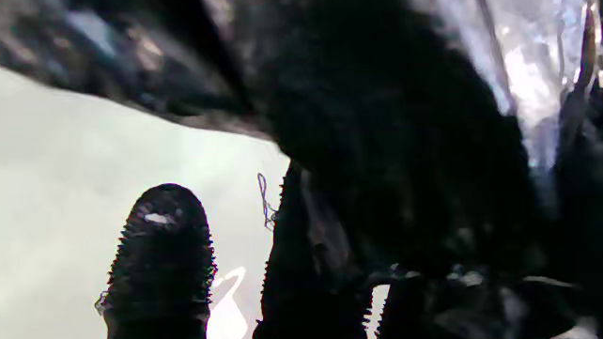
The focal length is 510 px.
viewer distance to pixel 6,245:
45 centimetres
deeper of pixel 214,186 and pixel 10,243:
pixel 214,186
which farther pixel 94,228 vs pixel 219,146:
pixel 219,146
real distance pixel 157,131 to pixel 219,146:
7 centimetres
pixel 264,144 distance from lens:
63 centimetres
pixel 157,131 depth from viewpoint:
53 centimetres
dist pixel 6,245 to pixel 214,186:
19 centimetres
